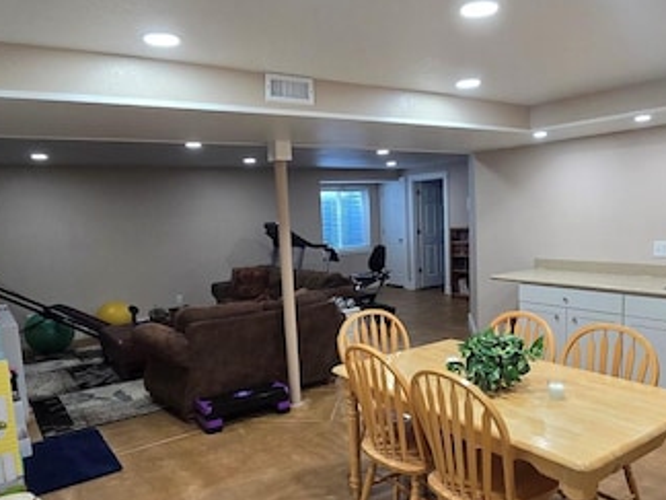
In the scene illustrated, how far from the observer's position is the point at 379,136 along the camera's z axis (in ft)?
14.2

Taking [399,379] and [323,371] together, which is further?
[323,371]

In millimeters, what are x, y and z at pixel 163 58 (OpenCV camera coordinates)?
(-828, -937, 2911)

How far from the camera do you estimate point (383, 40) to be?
2655mm

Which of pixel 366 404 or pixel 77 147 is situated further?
pixel 77 147

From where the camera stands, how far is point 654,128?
163 inches

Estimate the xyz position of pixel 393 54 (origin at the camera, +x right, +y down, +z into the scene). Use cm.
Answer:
(32, -98, 290)

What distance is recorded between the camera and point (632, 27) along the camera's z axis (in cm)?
252

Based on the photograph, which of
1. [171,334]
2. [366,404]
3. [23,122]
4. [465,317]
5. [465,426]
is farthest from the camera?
[465,317]

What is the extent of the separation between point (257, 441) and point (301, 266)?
5.59 m

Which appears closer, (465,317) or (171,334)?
(171,334)

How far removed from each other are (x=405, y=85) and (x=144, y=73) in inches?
62.0

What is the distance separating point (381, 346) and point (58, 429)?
259 cm

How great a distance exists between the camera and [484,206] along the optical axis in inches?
216

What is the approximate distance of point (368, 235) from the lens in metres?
10.5

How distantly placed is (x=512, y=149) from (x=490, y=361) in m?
3.38

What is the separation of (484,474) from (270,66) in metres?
2.30

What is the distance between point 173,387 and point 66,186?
4.16m

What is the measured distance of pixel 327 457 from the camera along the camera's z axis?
11.3ft

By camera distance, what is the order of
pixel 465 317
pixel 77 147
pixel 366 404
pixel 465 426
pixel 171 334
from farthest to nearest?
pixel 465 317 → pixel 77 147 → pixel 171 334 → pixel 366 404 → pixel 465 426

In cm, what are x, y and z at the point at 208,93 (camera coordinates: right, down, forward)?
(-64, -81, 305)

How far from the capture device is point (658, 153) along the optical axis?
4.13 metres

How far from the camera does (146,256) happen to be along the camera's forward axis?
7.91 metres
